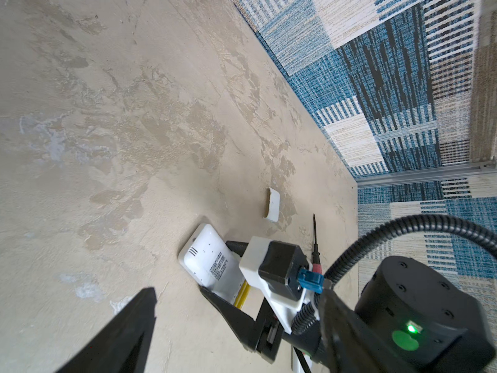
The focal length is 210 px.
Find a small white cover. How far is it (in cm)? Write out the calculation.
Pixel: (272, 204)
Edges: (271, 221), (273, 189)
Size in pixels = sqrt((273 - 271)^2 + (221 - 189)^2) = 32 px
True size ≈ 5.5 cm
Distance from the camera = focal length * true size / size in pixels = 210 * 5.5 / 32 = 36.1 cm
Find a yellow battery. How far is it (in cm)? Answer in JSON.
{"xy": [241, 294], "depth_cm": 28.0}
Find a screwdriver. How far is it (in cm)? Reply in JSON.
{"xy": [314, 232], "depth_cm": 50.5}
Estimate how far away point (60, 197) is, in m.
0.174
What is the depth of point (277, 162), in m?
0.423
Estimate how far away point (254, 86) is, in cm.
39.6
